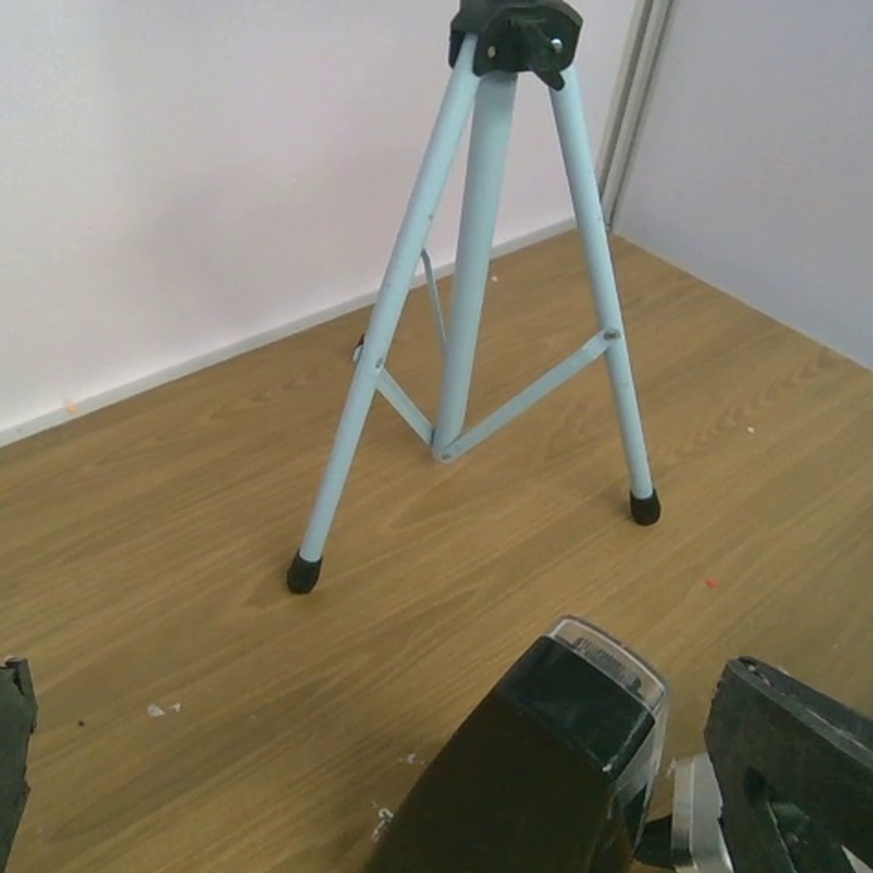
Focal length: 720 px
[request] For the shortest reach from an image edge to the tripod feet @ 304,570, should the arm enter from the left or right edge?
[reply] left
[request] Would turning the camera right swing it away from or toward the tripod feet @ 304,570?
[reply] away from
